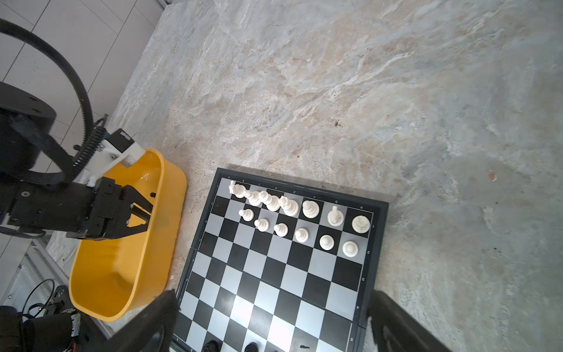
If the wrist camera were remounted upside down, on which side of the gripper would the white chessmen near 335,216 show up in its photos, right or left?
left
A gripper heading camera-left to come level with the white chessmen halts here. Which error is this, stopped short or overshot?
overshot
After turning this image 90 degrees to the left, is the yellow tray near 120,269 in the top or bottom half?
bottom
